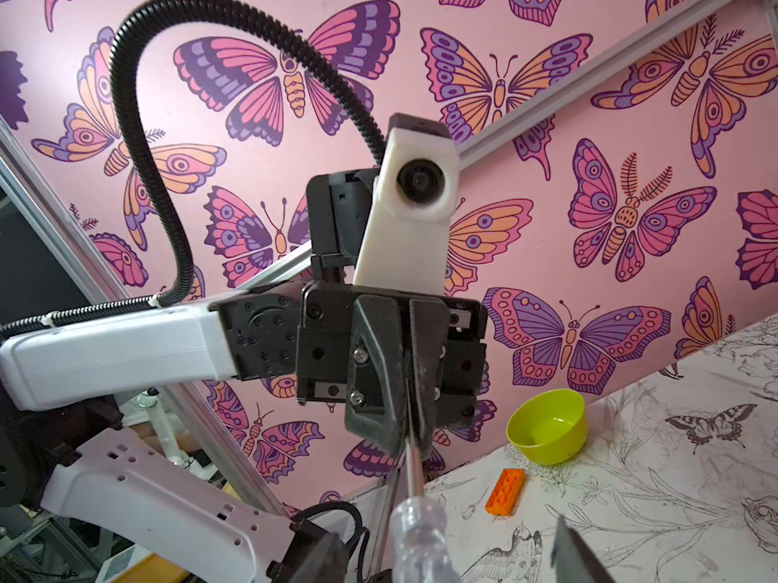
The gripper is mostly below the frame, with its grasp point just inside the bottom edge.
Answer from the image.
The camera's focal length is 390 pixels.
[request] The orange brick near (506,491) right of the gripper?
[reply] yes
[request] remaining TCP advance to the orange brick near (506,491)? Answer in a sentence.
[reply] The orange brick near (506,491) lies ahead of the gripper tips, along the gripper axis, by 11.9 inches.
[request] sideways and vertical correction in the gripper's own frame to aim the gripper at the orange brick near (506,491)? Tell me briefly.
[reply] You'd move 3.1 inches to the right and 12.5 inches down.
